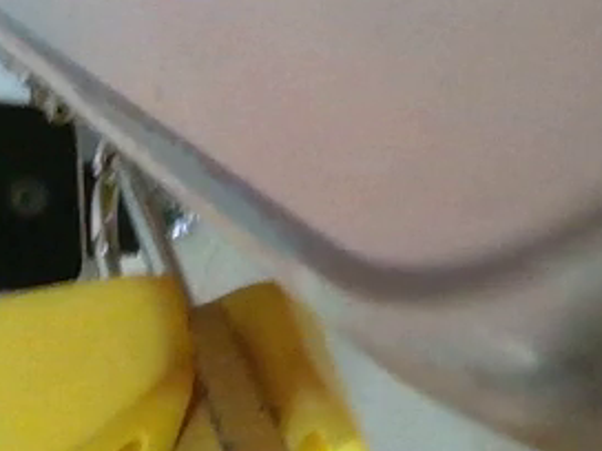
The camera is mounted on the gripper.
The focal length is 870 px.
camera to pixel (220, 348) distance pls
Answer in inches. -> 3.9
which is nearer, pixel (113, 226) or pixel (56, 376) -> pixel (56, 376)
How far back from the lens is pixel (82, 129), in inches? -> 7.4
